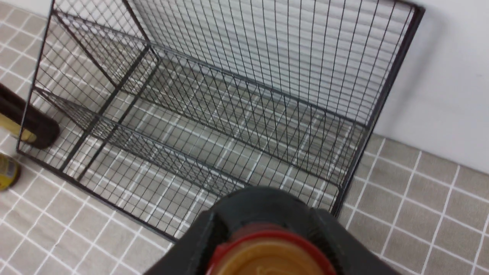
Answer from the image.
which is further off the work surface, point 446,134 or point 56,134 Point 446,134 is higher.
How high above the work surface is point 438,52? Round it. Its height is 0.19 m.
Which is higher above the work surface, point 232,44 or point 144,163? Point 232,44 is higher.
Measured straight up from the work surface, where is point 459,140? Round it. It's 0.05 m up.
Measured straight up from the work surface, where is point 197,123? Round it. It's 0.00 m up.
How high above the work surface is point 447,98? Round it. Its height is 0.13 m.
